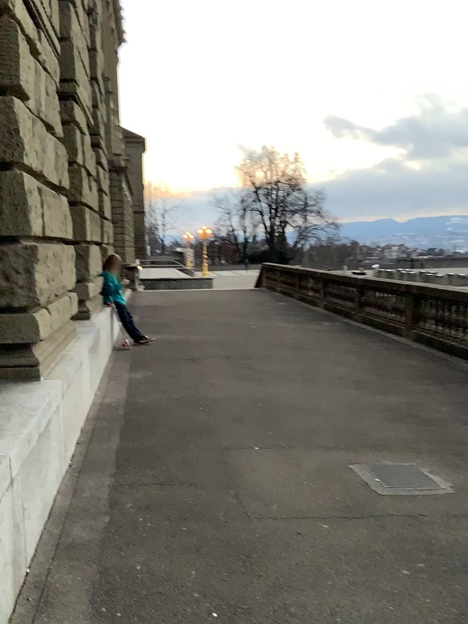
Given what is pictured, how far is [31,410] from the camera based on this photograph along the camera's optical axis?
405 centimetres

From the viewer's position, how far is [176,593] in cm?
321

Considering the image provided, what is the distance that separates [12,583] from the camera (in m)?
2.84

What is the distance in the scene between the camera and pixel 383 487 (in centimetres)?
472

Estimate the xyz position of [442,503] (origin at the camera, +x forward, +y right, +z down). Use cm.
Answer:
(449, 142, 130)

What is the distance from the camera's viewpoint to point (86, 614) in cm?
299

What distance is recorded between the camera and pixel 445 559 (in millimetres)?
3686

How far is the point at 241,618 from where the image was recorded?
3014 mm

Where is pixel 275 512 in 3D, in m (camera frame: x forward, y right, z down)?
(4.23, 0.27, 1.30)

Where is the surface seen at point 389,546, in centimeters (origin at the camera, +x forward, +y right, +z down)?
(380, 90, 136)

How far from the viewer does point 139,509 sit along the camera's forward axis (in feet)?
13.8

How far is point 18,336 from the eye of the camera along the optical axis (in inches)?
184
